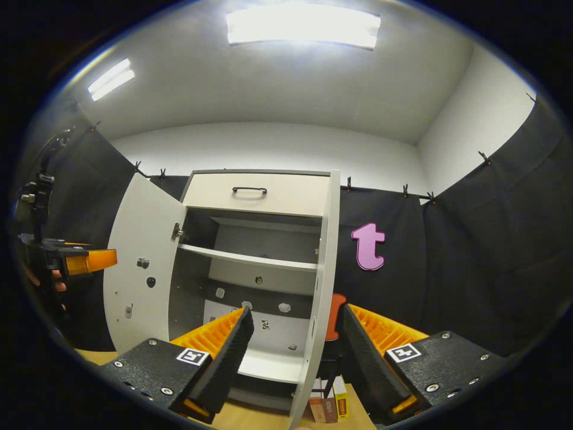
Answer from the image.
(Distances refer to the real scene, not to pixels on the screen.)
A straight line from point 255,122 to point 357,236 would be 2.2 m long.
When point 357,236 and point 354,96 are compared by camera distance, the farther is point 354,96.
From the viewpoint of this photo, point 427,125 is 1.7 m away.
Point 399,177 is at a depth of 1.8 m.
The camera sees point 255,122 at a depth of 2.3 m.
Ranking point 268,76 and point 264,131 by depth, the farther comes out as point 264,131.
